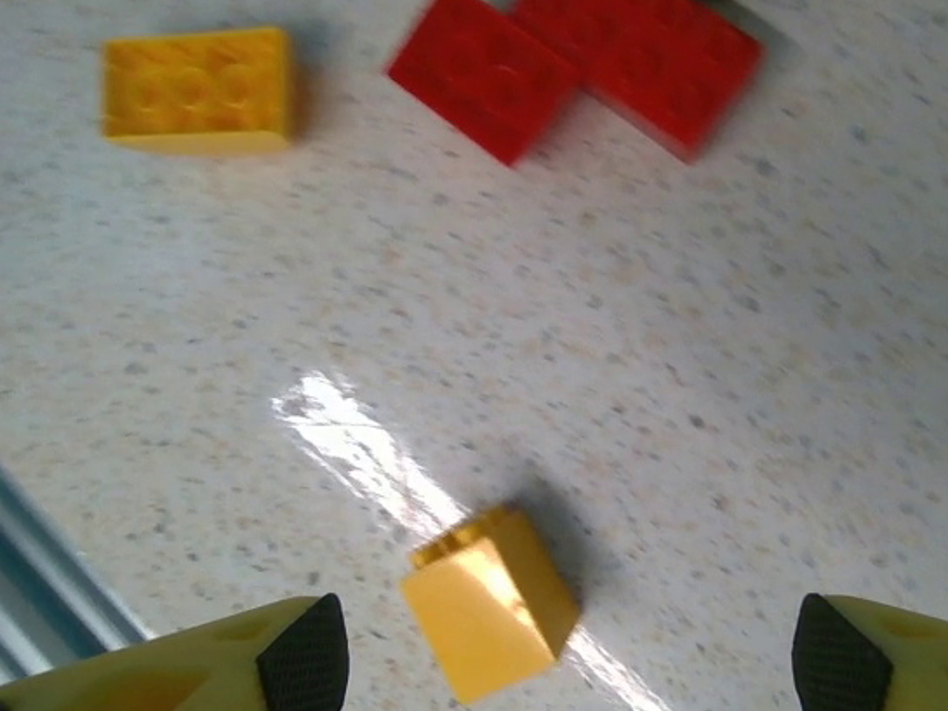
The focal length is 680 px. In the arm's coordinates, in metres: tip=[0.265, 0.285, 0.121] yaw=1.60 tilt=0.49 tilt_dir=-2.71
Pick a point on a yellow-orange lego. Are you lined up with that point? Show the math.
Yellow-orange lego: at (183, 93)
Where the gripper would land: (644, 489)
Error right in the image ≈ -0.138 m
Error up in the image ≈ 0.122 m
Image right, in the arm's axes = (cos(yaw), sin(yaw)) = (cos(1.60), sin(1.60)) = (-0.029, 1.000)
Image up, in the arm's axes = (-sin(yaw), cos(yaw)) = (-1.000, -0.029)
Move = error right * image right + error up * image up = -0.138 * (-0.029, 1.000) + 0.122 * (-1.000, -0.029) = (-0.118, -0.142) m
New position = tip + move = (0.265, 0.285) + (-0.118, -0.142) = (0.147, 0.143) m
Distance to move = sqrt((-0.118)^2 + (-0.142)^2) = 0.185 m
Lined up (within 0.02 m)? 0.185 >= 0.02, so no
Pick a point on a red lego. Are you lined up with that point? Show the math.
Red lego: at (470, 65)
Where the gripper would land: (644, 489)
Error right in the image ≈ -0.045 m
Error up in the image ≈ 0.119 m
Image right, in the arm's axes = (cos(yaw), sin(yaw)) = (cos(1.60), sin(1.60)) = (-0.029, 1.000)
Image up, in the arm's axes = (-sin(yaw), cos(yaw)) = (-1.000, -0.029)
Move = error right * image right + error up * image up = -0.045 * (-0.029, 1.000) + 0.119 * (-1.000, -0.029) = (-0.118, -0.048) m
New position = tip + move = (0.265, 0.285) + (-0.118, -0.048) = (0.147, 0.237) m
Distance to move = sqrt((-0.118)^2 + (-0.048)^2) = 0.127 m
Lined up (within 0.02 m)? 0.127 >= 0.02, so no
